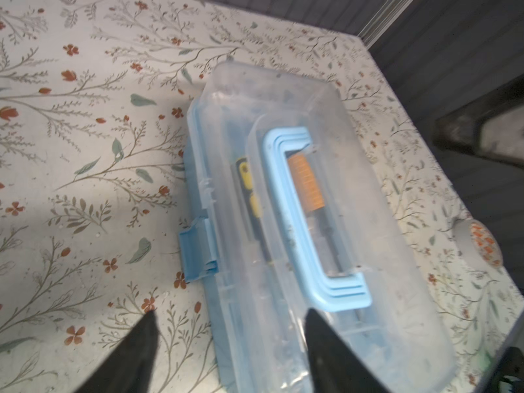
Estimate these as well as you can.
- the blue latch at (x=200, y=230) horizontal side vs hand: left
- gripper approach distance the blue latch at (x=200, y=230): 0.088 metres
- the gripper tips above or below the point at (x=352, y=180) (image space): below
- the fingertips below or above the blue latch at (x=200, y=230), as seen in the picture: below
